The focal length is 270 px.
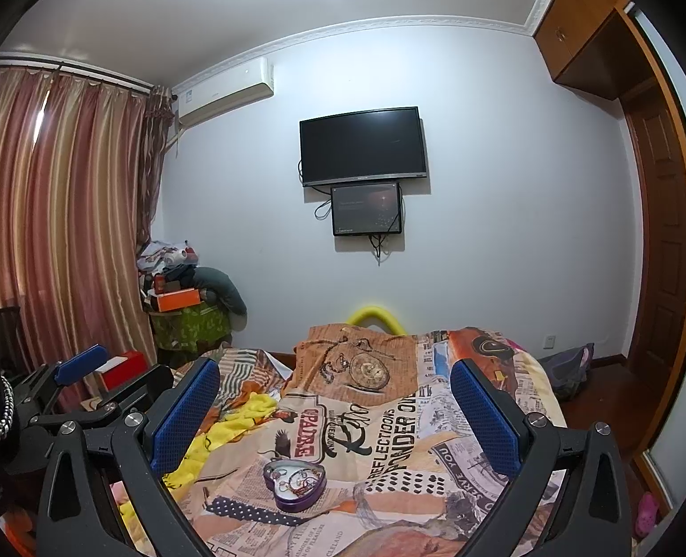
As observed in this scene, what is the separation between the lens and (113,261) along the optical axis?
1399 mm

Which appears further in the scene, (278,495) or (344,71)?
(344,71)

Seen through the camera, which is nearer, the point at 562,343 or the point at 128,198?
the point at 562,343

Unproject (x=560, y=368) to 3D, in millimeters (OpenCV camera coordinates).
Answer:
(1302, 521, 1185)

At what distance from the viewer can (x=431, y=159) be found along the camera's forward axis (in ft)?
4.77

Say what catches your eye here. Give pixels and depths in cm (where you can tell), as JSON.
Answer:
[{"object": "wooden door", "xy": [665, 222]}, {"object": "tin", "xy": [295, 485], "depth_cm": 33.9}]

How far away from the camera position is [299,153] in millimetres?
1637

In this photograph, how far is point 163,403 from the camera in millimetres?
77

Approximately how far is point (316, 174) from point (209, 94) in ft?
3.78

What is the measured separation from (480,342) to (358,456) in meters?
0.63

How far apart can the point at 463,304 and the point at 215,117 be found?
2.27 metres

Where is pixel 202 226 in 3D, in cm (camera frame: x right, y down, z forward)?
(-108.6, -40.7, 189.9)

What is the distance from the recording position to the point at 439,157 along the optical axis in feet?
4.72

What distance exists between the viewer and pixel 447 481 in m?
0.31

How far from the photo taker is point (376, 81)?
142.9 cm

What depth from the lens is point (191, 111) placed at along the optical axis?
63.80 inches

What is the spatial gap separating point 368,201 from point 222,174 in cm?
112.6
